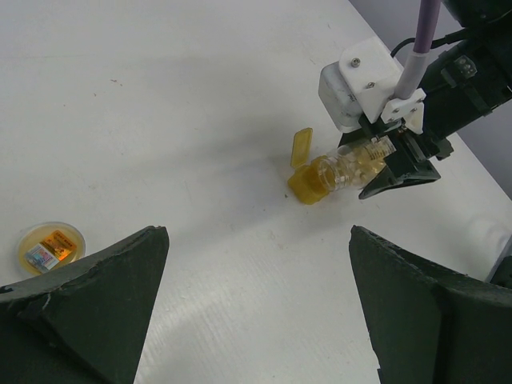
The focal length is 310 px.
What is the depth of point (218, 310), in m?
0.249
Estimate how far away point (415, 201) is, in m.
0.451
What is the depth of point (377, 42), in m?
0.196
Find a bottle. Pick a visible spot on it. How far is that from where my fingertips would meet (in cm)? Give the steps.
Where the fingertips would meet: pixel (256, 233), depth ≈ 14.9 cm
Bottle: pixel (350, 166), depth ≈ 32.6 cm
Forward = object depth - fingertip depth = 32.6 - 14.9 = 17.7 cm
Right of the fingertips ≈ 9.8 cm
Down from the fingertips ≈ -4.8 cm
Total distance = √(forward² + right² + down²) = √(17.7² + 9.8² + (-4.8)²) = 20.8 cm
